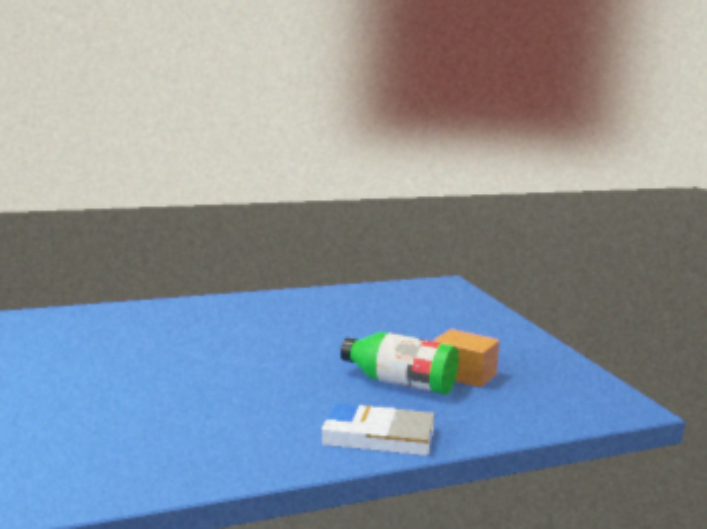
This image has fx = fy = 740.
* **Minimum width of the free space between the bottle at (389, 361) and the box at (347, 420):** 6 centimetres
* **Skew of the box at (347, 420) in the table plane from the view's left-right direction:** 12 degrees
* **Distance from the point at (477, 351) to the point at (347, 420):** 20 centimetres
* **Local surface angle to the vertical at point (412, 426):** 89 degrees
